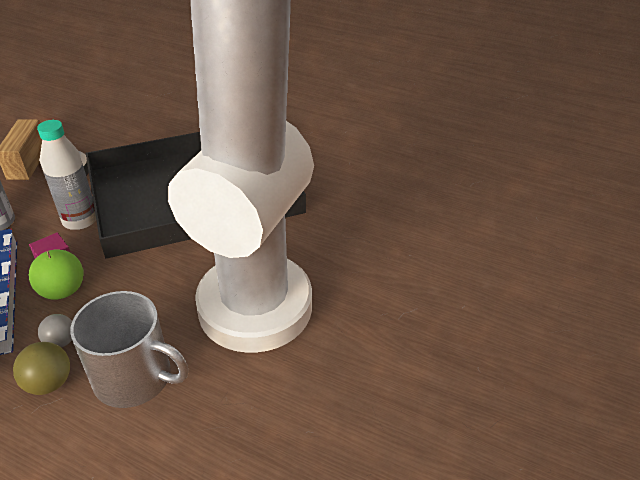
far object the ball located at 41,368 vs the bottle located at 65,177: The bottle
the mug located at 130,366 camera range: 63.5 cm
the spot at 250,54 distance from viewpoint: 50.9 cm
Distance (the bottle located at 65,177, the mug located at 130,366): 32.4 cm
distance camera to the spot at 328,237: 88.3 cm
